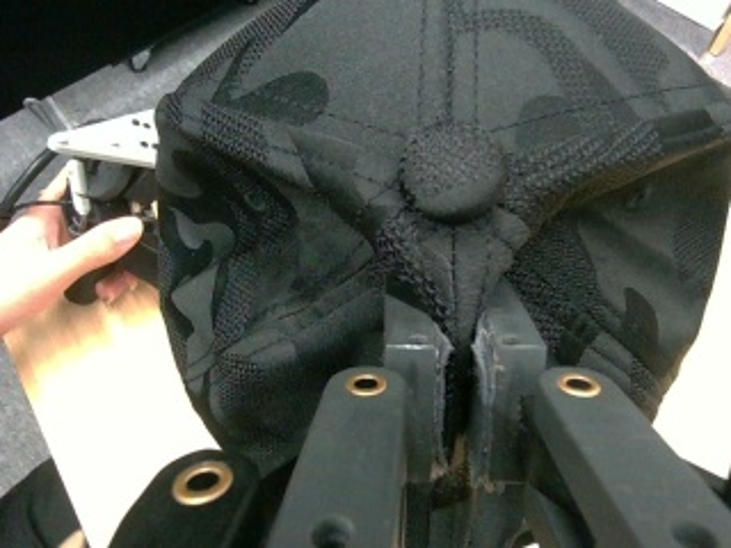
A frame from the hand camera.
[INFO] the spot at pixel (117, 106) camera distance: 1.438m.
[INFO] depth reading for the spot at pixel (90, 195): 0.329m.
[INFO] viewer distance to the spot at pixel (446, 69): 0.100m.
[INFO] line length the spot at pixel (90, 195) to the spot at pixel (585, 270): 0.321m.
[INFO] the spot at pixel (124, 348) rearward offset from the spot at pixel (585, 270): 0.293m.
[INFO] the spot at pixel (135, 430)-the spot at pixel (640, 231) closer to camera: The spot at pixel (640, 231).
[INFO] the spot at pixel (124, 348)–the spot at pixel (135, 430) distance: 0.067m.
